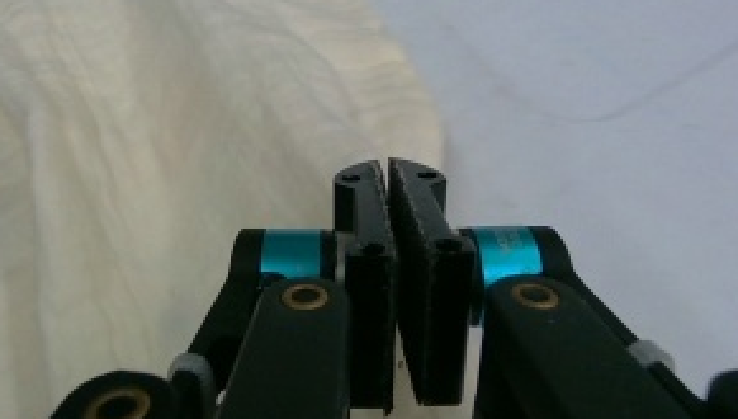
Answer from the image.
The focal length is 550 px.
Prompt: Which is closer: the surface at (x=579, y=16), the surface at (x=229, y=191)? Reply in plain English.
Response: The surface at (x=229, y=191) sits closer.

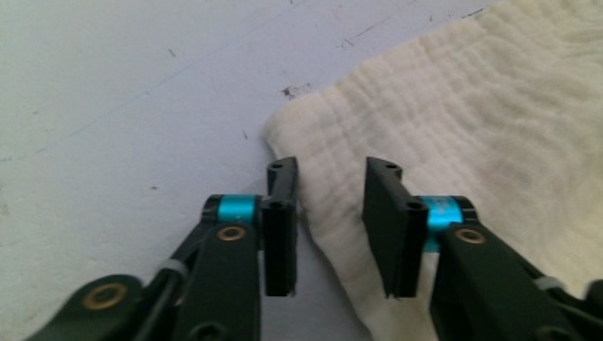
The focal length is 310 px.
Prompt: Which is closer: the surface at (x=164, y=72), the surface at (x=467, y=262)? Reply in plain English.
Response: The surface at (x=467, y=262) sits closer.

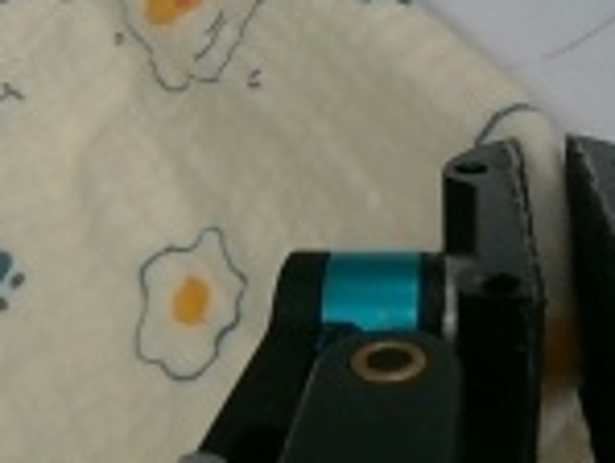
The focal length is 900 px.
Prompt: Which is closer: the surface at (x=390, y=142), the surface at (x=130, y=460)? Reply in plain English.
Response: The surface at (x=390, y=142) sits closer.

